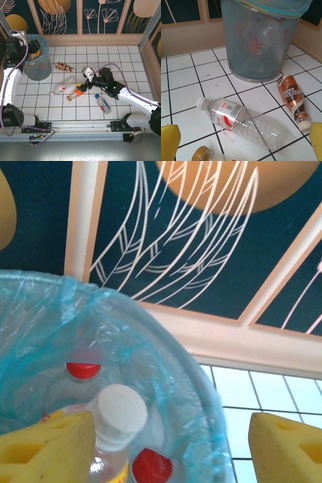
What's the horizontal offset of the translucent light-blue bag at (12, 332) from the tool tip in this view? Roughly is fine. Say it as you would aloud. left thirteen centimetres
Please estimate how far the translucent light-blue bag at (12, 332) lies ahead of the gripper tips along its pointing axis. Roughly is fine. Say it as you would aloud. thirteen centimetres
